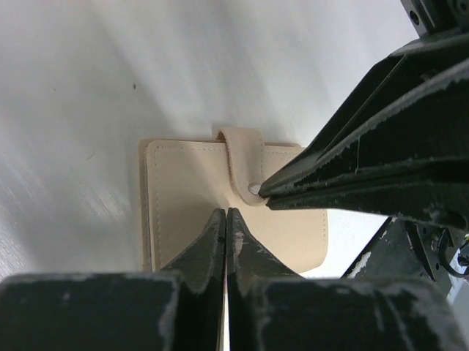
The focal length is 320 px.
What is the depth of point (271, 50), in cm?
19.2
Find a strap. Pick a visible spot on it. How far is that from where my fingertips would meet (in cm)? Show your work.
Where the fingertips would meet: pixel (226, 216), depth ≈ 14.9 cm
Strap: pixel (242, 138), depth ≈ 16.3 cm
Ahead = object depth − fingertip depth = 16.3 − 14.9 = 1.4 cm
Right of the fingertips ≈ 0.8 cm
Down from the fingertips ≈ -3.8 cm
Total distance = √(ahead² + right² + down²) = √(1.4² + 0.8² + (-3.8)²) = 4.1 cm
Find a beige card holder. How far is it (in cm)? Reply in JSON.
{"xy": [203, 175], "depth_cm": 15.1}
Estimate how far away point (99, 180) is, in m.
0.14
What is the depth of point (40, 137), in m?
0.12
